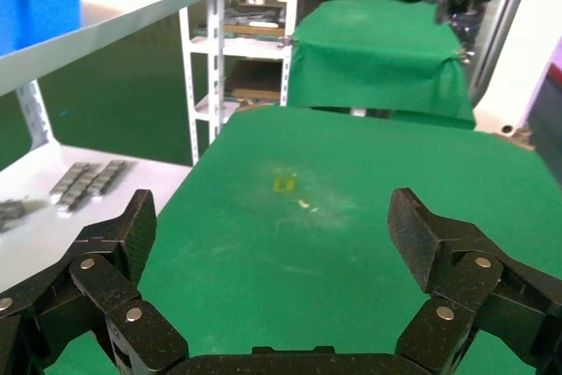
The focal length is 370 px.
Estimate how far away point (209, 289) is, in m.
0.466
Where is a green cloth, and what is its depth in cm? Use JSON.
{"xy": [375, 60], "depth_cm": 155.8}
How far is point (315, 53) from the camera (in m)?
1.567
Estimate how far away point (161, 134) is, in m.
2.665
